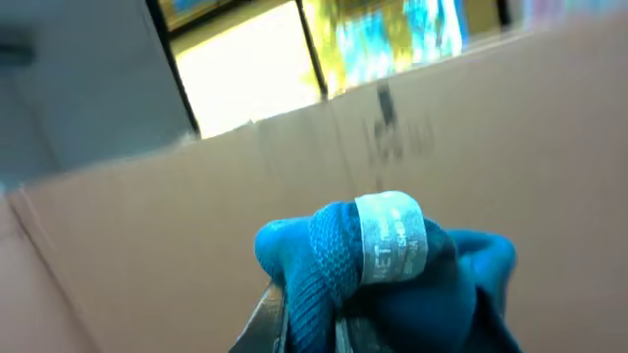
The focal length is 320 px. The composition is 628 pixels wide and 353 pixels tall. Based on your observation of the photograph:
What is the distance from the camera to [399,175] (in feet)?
1.80

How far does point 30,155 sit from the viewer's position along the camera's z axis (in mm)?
2878

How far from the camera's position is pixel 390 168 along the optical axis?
54.9 centimetres

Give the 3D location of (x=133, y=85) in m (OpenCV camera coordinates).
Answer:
(-1.502, -0.755, 2.679)

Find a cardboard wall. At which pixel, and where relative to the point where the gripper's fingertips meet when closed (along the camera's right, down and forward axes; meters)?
(491, 147), offset (0.282, -0.078, 0.401)

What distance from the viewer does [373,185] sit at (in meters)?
0.56

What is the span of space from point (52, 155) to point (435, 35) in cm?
350.5

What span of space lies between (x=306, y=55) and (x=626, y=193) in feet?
7.01

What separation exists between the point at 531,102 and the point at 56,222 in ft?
3.53

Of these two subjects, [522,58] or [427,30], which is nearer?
[522,58]

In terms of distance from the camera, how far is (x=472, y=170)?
511 millimetres

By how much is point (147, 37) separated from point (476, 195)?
9.242ft

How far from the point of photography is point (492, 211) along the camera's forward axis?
51.6 cm

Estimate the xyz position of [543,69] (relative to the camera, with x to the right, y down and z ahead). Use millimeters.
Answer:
(335, -153, 454)

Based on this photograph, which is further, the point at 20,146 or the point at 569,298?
the point at 20,146

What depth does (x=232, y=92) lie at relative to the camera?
2.56m

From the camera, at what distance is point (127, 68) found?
8.710 feet

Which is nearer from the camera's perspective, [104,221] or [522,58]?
[522,58]

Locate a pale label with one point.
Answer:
(392,240)
